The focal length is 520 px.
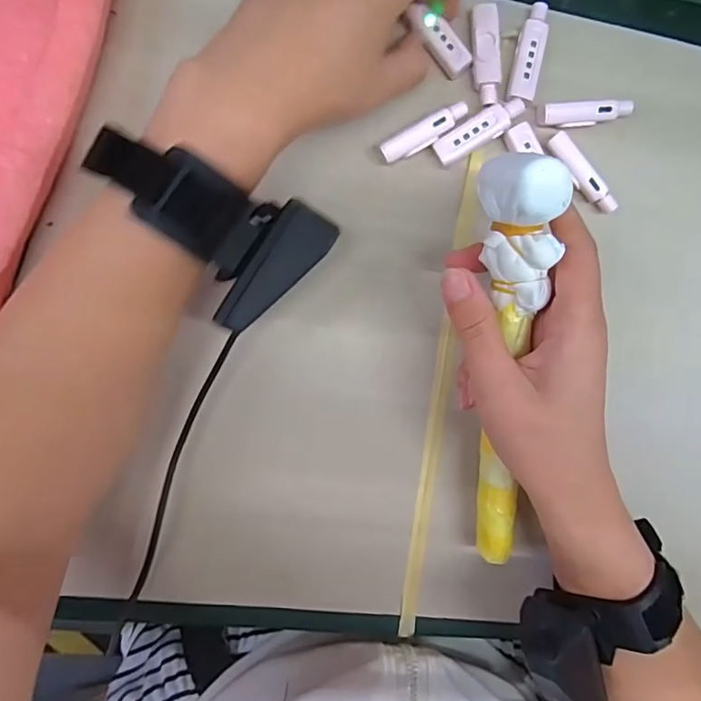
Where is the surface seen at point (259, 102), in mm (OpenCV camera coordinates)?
(-37, -103, 214)

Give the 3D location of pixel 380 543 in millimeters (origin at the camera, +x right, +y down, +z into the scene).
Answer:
(19, 111, 313)

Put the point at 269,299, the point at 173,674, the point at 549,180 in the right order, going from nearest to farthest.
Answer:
the point at 549,180 < the point at 269,299 < the point at 173,674

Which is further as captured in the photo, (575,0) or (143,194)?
(575,0)

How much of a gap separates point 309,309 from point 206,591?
0.162 meters

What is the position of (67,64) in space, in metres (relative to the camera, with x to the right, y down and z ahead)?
(-0.135, -0.140, 0.263)

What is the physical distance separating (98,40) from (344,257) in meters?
0.161

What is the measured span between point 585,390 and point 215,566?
0.719 feet

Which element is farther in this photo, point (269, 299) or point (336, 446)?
point (336, 446)

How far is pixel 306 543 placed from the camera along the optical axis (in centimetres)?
31.3

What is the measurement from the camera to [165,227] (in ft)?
0.710

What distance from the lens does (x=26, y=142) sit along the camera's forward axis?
10.44 inches

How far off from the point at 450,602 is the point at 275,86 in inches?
11.35

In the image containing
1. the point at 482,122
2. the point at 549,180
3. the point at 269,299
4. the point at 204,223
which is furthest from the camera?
the point at 482,122

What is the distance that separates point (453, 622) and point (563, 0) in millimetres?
379

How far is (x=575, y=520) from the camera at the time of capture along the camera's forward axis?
0.768 ft

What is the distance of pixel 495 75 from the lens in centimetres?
27.9

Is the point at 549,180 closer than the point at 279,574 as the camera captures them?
Yes

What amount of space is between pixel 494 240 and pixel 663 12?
0.722ft

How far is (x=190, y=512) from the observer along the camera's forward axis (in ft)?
1.000

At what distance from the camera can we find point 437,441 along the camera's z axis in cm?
31.0

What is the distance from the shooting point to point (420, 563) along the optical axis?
31.6cm

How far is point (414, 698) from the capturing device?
0.292 metres
